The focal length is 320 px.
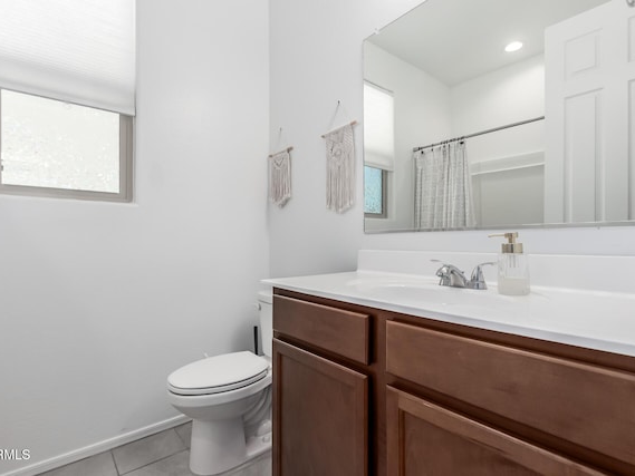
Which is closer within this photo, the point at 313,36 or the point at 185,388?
the point at 185,388

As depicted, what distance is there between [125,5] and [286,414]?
2.07 m

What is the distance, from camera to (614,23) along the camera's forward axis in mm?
892

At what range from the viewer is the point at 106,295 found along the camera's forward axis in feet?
5.13

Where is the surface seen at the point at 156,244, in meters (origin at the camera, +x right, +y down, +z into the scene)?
(-0.87, 0.04, 1.71)

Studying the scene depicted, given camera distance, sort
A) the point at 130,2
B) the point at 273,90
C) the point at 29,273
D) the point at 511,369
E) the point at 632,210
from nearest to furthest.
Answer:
the point at 511,369, the point at 632,210, the point at 29,273, the point at 130,2, the point at 273,90

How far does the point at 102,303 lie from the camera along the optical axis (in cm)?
155

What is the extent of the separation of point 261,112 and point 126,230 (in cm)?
112

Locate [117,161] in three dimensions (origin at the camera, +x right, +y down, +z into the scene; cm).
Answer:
(-107, -41, 169)

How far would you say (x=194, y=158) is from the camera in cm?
185

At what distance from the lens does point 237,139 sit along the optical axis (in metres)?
2.01

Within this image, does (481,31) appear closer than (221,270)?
Yes

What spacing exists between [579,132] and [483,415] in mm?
845

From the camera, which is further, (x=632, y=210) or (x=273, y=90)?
(x=273, y=90)

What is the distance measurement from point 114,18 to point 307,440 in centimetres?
208

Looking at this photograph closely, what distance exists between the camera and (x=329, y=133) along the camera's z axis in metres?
1.66

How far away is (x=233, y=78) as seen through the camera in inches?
79.2

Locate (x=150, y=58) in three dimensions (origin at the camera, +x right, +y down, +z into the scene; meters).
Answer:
(-0.90, -0.97, 1.70)

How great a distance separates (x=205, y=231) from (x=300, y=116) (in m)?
0.87

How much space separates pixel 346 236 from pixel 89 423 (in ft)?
5.02

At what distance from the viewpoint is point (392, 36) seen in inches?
55.0

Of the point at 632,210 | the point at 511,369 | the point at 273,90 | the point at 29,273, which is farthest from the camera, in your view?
the point at 273,90

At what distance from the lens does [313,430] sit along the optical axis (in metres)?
0.98
